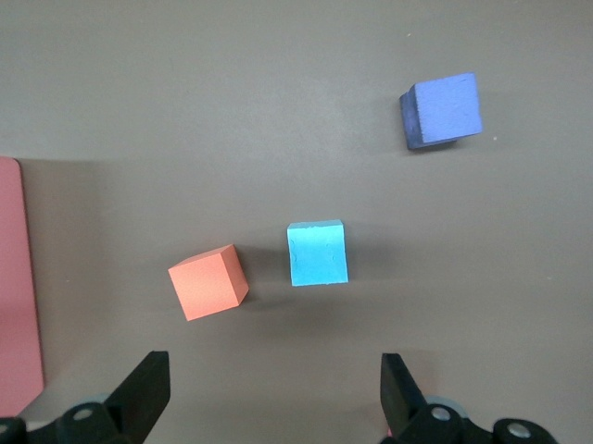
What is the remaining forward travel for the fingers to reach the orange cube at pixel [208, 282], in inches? approx. 8.2 in
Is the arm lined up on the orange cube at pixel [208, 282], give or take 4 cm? no
